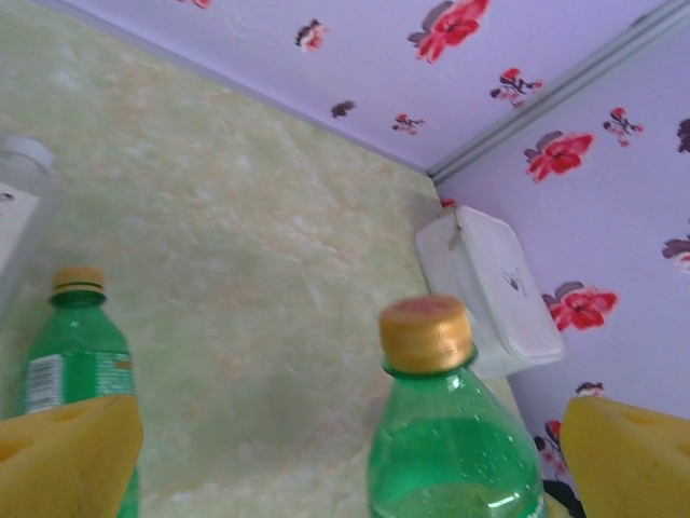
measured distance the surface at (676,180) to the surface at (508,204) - 260 millimeters
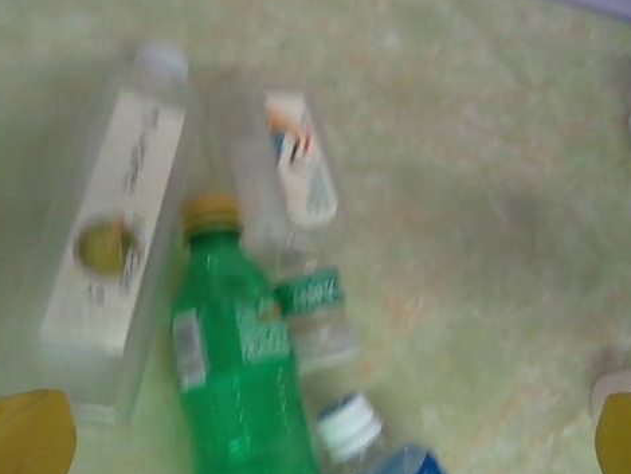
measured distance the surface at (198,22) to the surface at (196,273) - 204 millimeters
